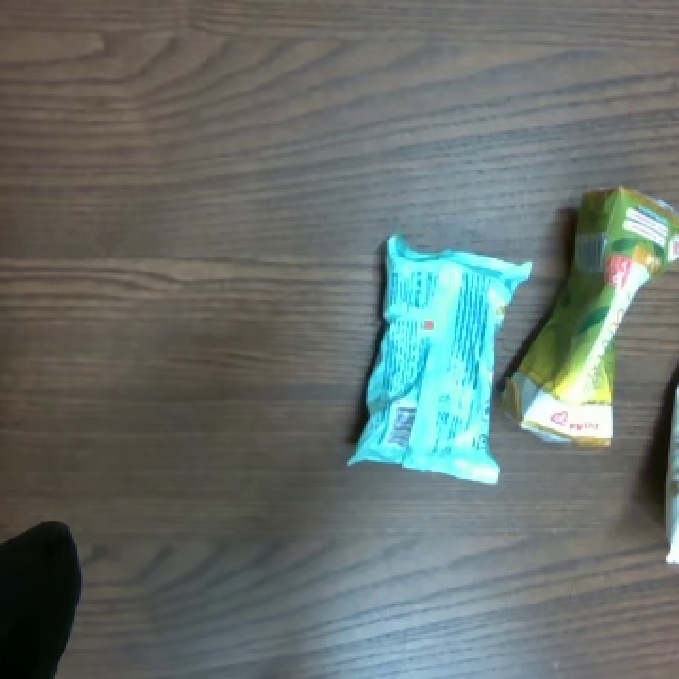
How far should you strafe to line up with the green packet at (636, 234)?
Right: 120 millimetres.
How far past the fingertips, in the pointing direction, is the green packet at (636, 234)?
218 millimetres.
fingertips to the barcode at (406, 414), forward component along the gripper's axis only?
209 millimetres.
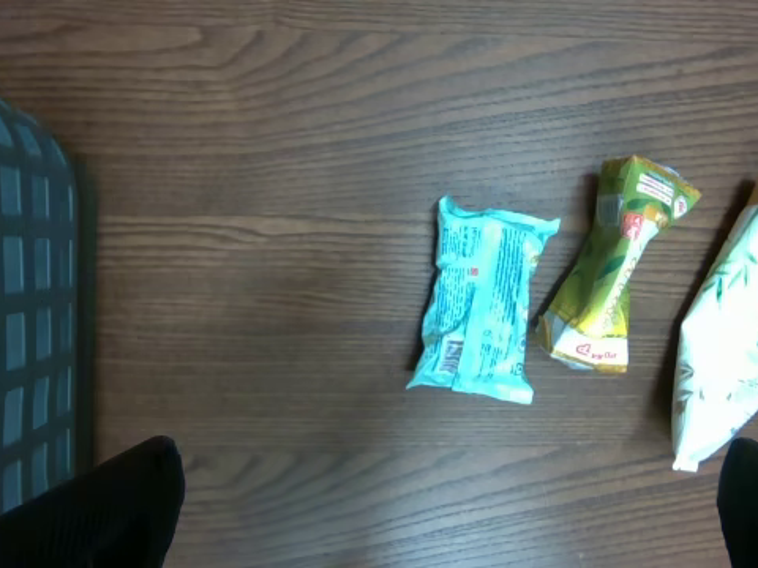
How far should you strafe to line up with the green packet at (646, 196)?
Right: 119 millimetres.
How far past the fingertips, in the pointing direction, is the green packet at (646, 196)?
218 millimetres.
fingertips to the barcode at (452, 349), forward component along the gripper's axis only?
208 millimetres.
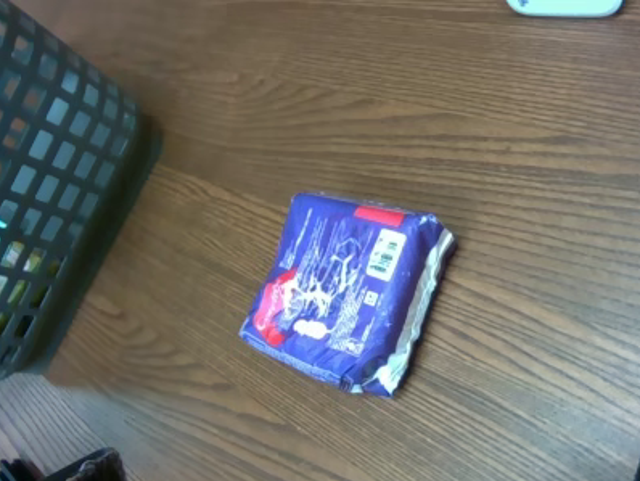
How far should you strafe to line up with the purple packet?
Left: 24 millimetres.
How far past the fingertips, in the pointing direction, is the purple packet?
249 millimetres.
